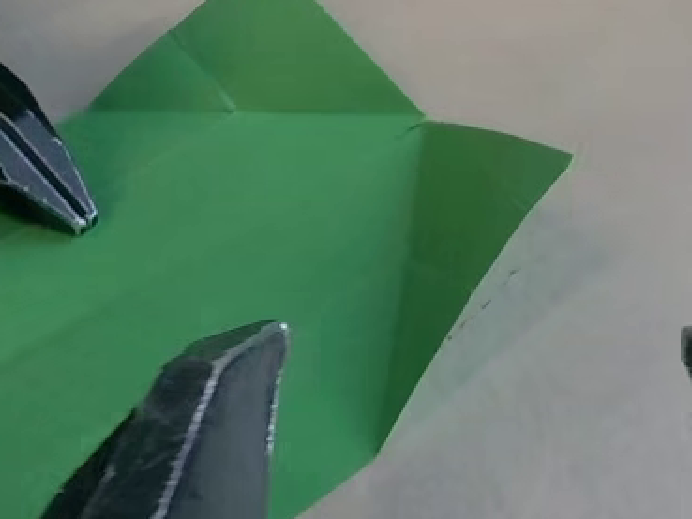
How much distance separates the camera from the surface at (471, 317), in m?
It's roughly 0.159 meters from the lens.
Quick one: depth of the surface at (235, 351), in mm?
About 87 millimeters from the camera.
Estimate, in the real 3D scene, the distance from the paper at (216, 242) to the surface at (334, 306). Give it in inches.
Around 1.5 inches, point to point.
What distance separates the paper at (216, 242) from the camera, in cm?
The camera is 18.8 centimeters from the paper at (216, 242).
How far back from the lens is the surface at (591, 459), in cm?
The camera is 13.1 centimeters from the surface at (591, 459).
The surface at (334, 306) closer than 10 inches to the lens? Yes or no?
Yes.
